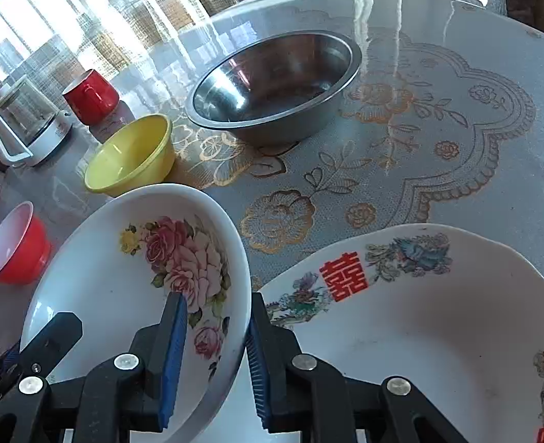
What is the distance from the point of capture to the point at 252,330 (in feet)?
0.324

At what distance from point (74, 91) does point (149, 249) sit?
46.3cm

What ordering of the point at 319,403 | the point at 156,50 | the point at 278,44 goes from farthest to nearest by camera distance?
1. the point at 156,50
2. the point at 278,44
3. the point at 319,403

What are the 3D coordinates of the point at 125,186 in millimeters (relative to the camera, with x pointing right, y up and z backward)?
(-139, 33, -278)

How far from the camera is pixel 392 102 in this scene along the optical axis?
0.901 ft

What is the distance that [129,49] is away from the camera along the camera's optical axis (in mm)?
855

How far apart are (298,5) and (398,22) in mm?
250

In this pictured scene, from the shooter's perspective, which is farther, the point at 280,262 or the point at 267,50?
the point at 267,50

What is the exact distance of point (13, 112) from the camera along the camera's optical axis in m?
0.430

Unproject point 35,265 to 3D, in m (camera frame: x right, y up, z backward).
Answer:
(-0.271, -0.054, -0.290)

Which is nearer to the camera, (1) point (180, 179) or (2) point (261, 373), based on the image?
(2) point (261, 373)

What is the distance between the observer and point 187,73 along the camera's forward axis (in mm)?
482

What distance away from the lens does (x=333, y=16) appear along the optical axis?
44.1 centimetres

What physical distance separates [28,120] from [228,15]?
51.8 centimetres

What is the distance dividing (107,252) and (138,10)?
0.978 m

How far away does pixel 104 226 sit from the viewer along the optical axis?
0.551 feet

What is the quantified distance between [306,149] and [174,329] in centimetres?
21.6

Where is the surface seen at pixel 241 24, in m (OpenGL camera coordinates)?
(-0.045, 0.403, -0.558)

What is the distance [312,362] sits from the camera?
0.082m

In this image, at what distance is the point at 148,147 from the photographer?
34.6 centimetres

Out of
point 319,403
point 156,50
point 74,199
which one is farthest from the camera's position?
point 156,50

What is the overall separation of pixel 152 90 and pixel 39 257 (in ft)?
1.137

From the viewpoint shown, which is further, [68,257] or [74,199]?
[74,199]
